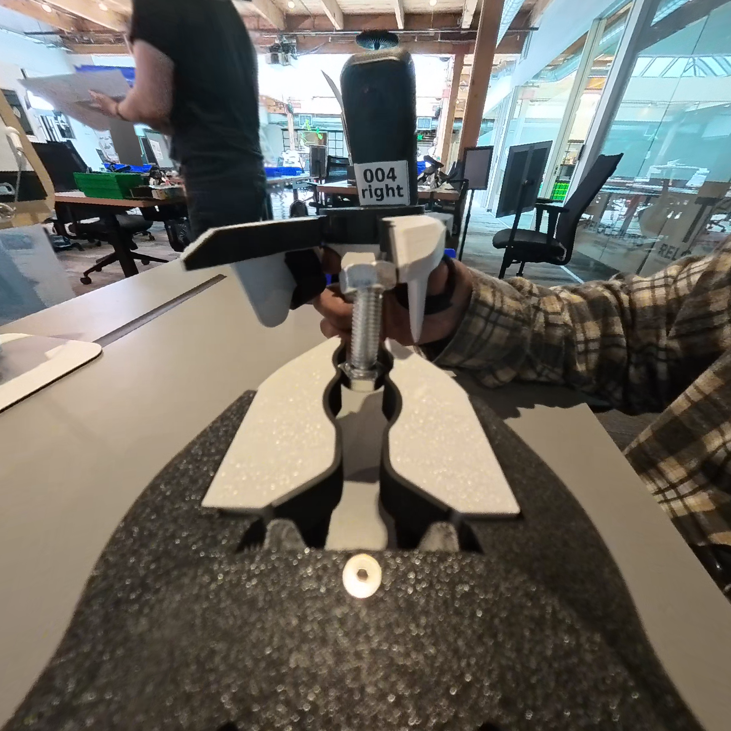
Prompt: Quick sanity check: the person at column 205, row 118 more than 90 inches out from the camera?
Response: no

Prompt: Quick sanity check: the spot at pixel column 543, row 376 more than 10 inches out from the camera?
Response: yes

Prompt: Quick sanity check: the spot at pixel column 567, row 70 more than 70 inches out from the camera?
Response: yes

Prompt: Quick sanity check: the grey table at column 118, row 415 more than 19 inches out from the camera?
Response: no

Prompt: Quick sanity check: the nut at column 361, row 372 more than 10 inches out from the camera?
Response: no

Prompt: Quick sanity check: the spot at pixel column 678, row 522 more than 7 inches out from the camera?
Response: yes

